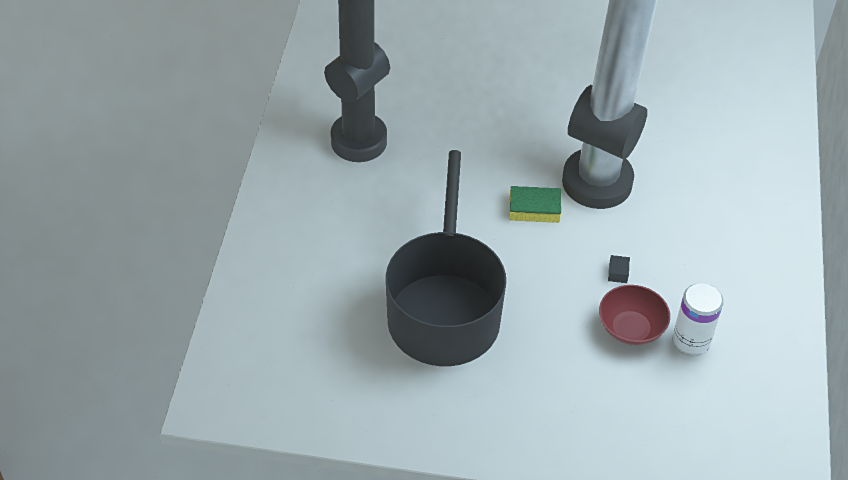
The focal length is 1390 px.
- how far between the pot at [445, 290] and the block at [619, 269]
a: 0.31 metres
b: 0.60 metres
- a
- Is the block at [619, 269] nearer than 4.3 metres to the camera or not?
a: Yes
b: No
- a
- The point at [613, 191] is how far from the camera?
a: 0.60 metres
b: 5.18 metres
c: 1.23 metres
d: 2.53 metres
- d
